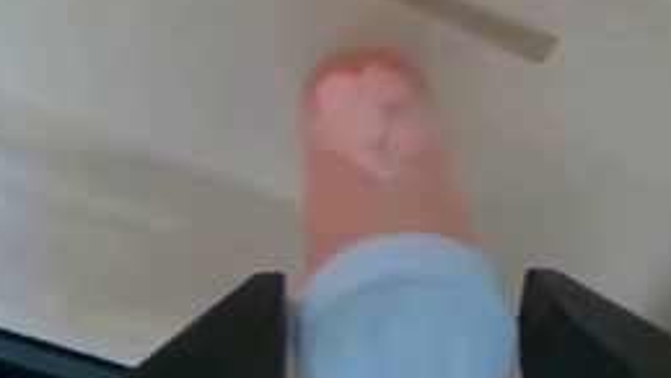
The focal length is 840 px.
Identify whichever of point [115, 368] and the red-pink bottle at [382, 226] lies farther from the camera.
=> Point [115, 368], I'd say.
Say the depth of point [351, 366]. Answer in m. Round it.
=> 0.10 m, roughly.
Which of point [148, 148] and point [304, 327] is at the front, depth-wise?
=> The nearer one is point [304, 327].
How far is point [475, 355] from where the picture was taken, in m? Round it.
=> Estimated at 0.10 m.
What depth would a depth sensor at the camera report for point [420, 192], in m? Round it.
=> About 0.11 m.
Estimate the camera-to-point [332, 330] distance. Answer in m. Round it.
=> About 0.10 m from the camera.
